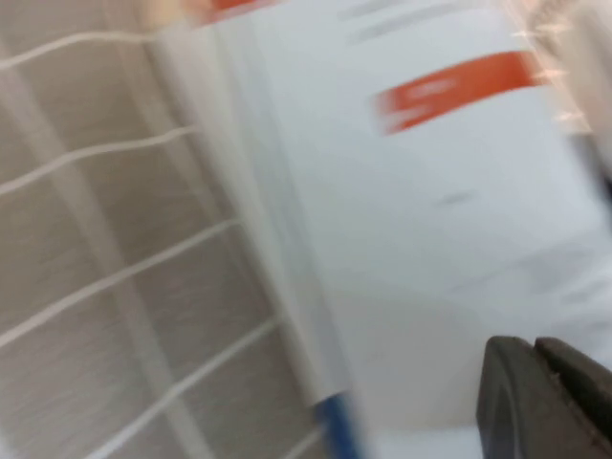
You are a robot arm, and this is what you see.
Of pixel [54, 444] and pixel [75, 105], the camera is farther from pixel [75, 105].
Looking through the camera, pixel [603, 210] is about 21.7 cm away.
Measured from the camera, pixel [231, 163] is 23.2 cm away.
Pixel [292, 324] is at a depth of 22.2 cm.
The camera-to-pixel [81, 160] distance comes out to 19.7 cm.
